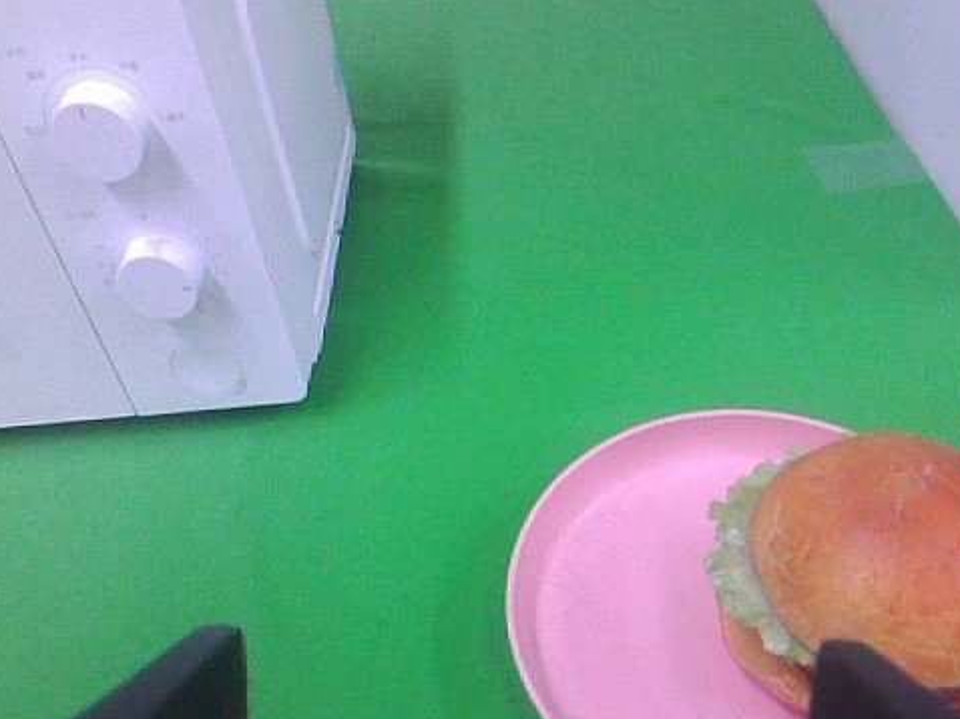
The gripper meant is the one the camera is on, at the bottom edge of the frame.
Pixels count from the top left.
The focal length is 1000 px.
Q: Determine the axial distance between the fingertips and the round pink plastic plate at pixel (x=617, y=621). Use cm.
A: 27.9
Q: The round pink plastic plate, relative to the gripper: left side or right side?
A: right
